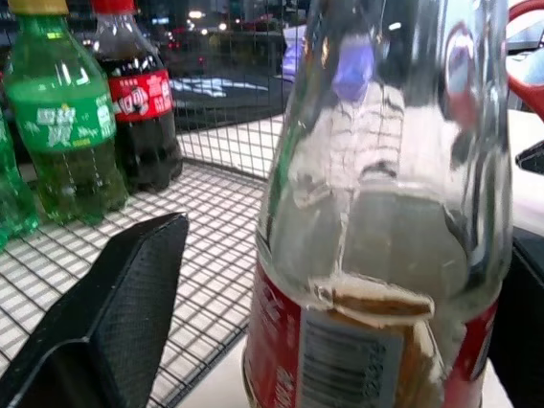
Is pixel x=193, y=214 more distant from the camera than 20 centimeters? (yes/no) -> yes
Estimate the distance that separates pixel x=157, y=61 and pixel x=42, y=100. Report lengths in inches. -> Straight line: 3.8 inches.
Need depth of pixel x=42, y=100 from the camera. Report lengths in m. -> The camera is 0.237 meters from pixel x=42, y=100.
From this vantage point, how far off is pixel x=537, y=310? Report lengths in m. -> Looks like 0.065 meters.
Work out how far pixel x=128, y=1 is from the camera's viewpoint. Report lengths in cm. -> 28.2 centimeters.
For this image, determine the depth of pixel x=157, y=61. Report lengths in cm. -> Roughly 30.3 centimeters.
